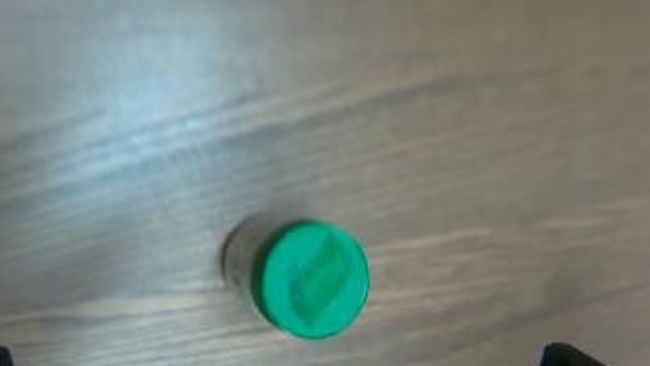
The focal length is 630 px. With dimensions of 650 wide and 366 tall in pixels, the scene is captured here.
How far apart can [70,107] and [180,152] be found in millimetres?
76

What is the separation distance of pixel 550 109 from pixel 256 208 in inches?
10.54

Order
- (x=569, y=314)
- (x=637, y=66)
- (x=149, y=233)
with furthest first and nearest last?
1. (x=637, y=66)
2. (x=569, y=314)
3. (x=149, y=233)

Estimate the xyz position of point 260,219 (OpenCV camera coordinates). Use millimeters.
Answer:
(-45, 24, 428)

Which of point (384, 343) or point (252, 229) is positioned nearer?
point (252, 229)

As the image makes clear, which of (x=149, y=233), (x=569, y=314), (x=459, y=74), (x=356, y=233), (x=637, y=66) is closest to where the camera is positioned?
(x=149, y=233)

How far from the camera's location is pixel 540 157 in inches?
21.01

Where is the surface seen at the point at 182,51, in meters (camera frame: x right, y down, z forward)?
(-0.096, -0.089, 0.412)

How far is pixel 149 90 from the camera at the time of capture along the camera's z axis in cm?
40.3

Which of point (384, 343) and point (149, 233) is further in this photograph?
point (384, 343)

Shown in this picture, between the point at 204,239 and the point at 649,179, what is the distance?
40.2cm

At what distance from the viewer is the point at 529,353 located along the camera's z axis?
0.527 meters

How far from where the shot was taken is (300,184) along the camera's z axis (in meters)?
0.446

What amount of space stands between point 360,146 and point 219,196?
11.3cm

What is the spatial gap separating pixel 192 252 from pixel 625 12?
0.435 metres

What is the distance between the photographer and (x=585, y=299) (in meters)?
0.550

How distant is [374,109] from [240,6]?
0.124 metres

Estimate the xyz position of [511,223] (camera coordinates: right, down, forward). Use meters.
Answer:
(0.147, 0.031, 0.521)

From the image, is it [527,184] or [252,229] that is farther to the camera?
[527,184]

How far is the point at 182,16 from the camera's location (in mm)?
412

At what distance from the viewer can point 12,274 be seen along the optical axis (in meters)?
0.368

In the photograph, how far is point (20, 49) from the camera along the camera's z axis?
370 millimetres

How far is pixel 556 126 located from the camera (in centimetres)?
54.0
